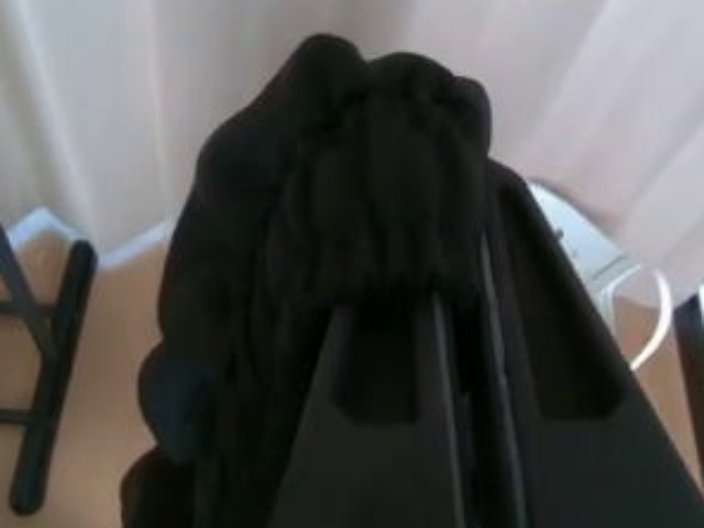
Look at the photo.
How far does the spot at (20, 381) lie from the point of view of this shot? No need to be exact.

About 1142mm from the camera.

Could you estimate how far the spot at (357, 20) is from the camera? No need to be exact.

The depth is 813mm.

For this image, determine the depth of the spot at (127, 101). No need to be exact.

972mm, roughly.

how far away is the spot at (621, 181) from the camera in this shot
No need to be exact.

It's 1019mm away.

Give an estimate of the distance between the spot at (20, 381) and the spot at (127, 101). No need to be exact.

Looks like 451mm.

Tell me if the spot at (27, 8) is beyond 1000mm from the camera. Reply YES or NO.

NO.

